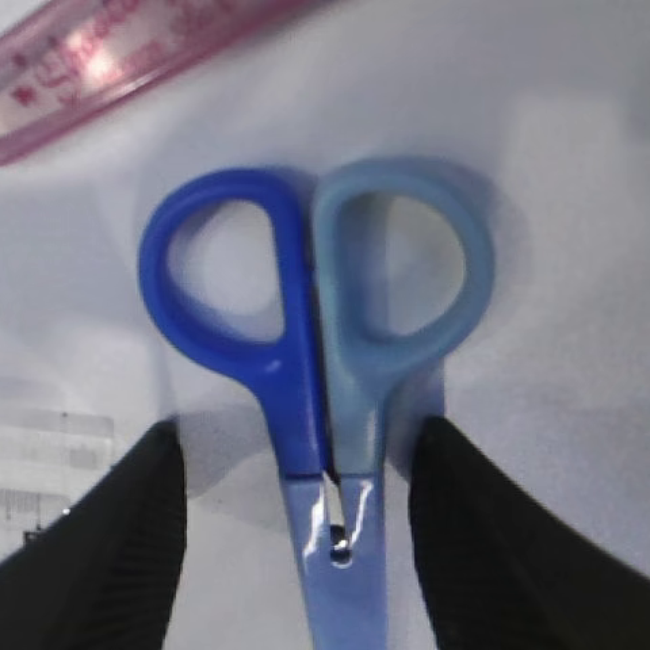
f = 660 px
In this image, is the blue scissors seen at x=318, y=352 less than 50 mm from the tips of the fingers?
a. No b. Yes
b
